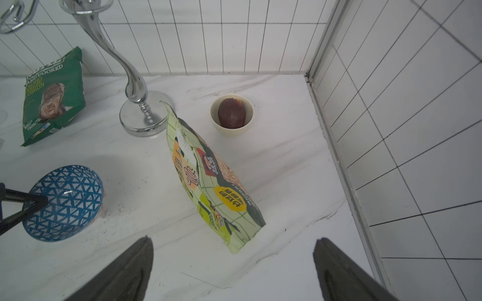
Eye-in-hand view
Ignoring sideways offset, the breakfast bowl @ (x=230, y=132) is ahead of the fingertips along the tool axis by 12.9 inches.
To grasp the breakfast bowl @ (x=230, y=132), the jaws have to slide left.
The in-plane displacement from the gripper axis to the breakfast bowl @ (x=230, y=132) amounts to 0.6 inches to the left and 2.3 inches down.
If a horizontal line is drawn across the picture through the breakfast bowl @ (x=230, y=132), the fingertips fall below it.
